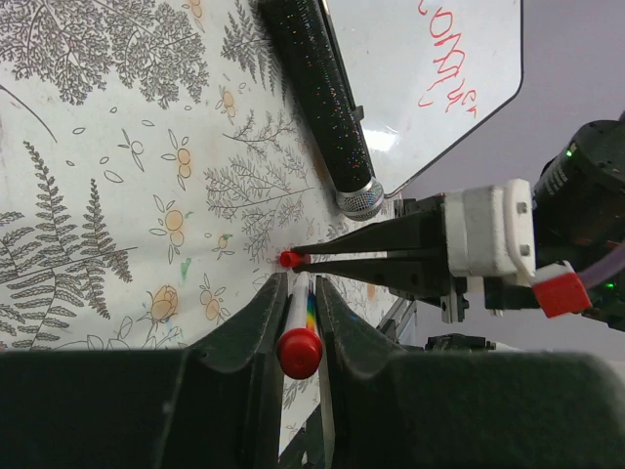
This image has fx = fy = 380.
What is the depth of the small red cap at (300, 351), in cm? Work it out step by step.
True size ≈ 1.1 cm
Opposite edges: (300, 328), (300, 378)
Apparent size = 378 − 328 = 50 px
Distance from the camera = focal length × true size ÷ apparent size = 380 × 1.1 ÷ 50 = 8.4 cm
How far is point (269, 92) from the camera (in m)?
0.29
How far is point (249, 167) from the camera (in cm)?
27.0
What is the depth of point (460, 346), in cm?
48.2
